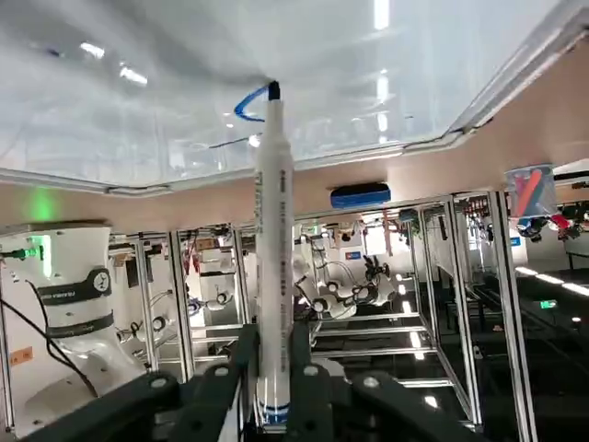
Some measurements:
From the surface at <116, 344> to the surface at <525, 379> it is 1.176 metres.
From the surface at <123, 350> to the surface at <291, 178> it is 0.787 metres.
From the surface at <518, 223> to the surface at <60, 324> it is 0.920 metres.
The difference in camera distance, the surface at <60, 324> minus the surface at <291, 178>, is 0.526 metres.
